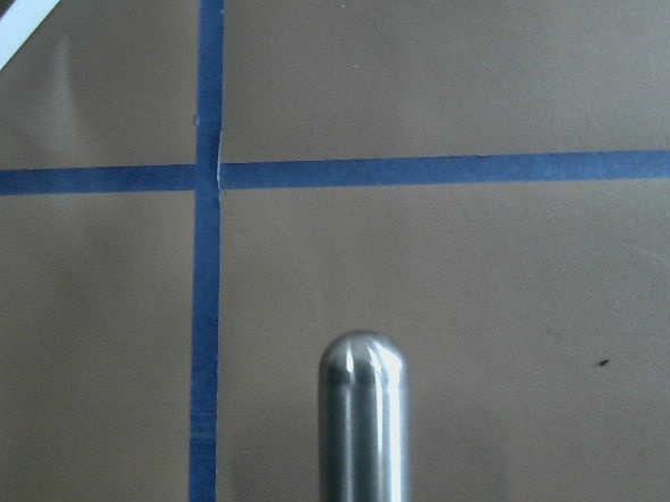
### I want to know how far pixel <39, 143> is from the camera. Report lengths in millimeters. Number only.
202

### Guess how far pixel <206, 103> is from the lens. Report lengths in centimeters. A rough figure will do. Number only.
20

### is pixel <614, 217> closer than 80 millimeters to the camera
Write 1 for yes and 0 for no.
0

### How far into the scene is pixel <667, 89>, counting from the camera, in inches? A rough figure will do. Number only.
7

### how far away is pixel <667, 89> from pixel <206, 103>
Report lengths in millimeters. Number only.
163

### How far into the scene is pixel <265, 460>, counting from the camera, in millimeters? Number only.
182

